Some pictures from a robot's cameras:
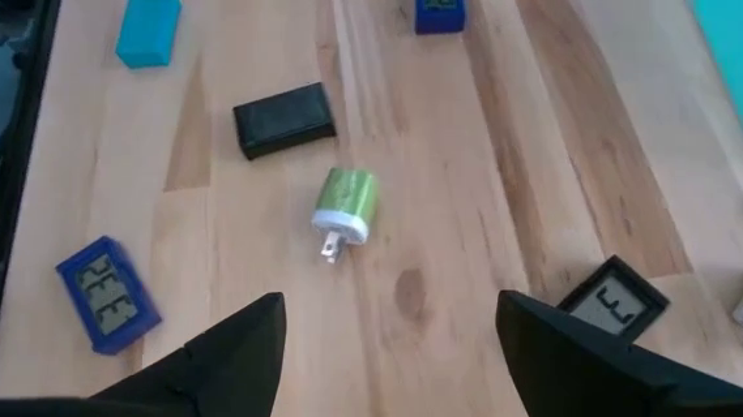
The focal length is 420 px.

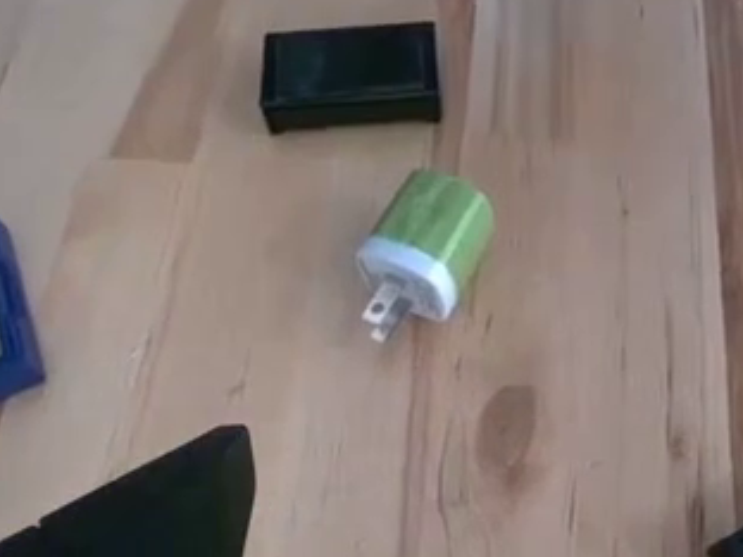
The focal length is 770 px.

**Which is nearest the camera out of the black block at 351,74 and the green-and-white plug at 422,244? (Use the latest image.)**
The green-and-white plug

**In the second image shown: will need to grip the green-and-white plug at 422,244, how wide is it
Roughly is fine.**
Roughly 3 centimeters

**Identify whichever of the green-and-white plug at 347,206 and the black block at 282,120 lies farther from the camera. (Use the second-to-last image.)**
The black block

